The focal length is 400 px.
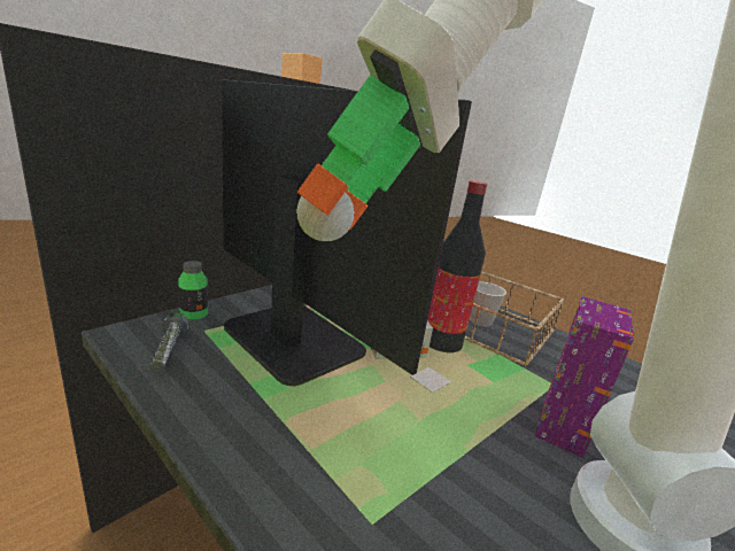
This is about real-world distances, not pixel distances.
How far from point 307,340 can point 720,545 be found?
57.6cm

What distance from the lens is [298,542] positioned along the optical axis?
1.248 ft

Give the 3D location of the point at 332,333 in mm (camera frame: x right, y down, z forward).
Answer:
(-63, 104, 723)

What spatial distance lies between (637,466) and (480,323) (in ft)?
1.539

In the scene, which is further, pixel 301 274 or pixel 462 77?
pixel 301 274

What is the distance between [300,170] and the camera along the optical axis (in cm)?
59.8

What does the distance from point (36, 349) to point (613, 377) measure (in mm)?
1963

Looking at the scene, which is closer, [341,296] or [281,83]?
[341,296]

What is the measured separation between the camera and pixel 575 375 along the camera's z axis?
1.656 feet

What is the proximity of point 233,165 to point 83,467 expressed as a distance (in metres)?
0.763

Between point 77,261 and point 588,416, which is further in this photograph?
point 77,261

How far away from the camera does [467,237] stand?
662 millimetres

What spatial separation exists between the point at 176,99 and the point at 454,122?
679mm

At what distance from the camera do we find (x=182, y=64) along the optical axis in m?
0.774

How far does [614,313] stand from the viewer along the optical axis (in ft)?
1.713

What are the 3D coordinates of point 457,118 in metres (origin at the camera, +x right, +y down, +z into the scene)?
(0.072, -0.126, 0.324)

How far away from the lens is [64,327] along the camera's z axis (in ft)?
2.563

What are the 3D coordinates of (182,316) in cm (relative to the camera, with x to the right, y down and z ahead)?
(-30.6, 6.7, 66.5)

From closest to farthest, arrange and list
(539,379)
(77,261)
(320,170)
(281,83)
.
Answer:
(320,170) < (539,379) < (77,261) < (281,83)

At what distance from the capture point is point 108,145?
0.731 meters

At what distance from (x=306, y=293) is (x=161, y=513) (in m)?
0.837

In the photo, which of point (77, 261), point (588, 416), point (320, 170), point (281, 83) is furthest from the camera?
point (281, 83)

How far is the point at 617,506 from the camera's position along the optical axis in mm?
416
